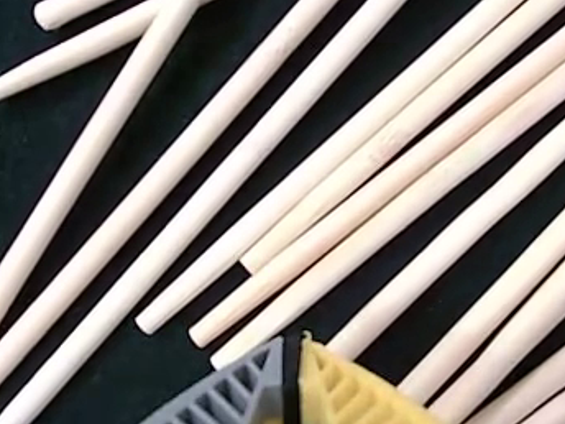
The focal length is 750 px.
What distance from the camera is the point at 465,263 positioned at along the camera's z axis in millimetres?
137

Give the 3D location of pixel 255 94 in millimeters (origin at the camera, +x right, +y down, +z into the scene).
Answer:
(-5, -23, 151)

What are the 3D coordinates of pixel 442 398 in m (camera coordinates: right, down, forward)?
(0.028, 0.033, 0.130)

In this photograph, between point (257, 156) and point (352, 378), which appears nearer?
point (352, 378)

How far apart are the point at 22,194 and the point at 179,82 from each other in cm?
4.0

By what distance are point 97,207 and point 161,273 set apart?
0.021m

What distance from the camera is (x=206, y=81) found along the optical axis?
154 mm

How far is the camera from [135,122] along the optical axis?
156 mm

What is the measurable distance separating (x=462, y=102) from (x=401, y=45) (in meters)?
0.017

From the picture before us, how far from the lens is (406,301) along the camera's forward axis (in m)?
0.136

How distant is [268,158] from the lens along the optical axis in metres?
0.149

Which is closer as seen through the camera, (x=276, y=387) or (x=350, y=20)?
(x=276, y=387)

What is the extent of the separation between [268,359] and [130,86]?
6.2 centimetres

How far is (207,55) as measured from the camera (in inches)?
6.12

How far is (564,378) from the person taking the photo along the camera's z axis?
0.126 m

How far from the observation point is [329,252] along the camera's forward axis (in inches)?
5.57

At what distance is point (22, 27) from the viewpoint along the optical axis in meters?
0.166

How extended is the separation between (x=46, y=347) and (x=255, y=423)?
2.43 inches

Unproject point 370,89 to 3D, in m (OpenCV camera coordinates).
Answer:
(0.017, -0.024, 0.147)

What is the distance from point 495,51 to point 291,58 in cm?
4.0

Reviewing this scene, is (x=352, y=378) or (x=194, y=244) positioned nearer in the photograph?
(x=352, y=378)
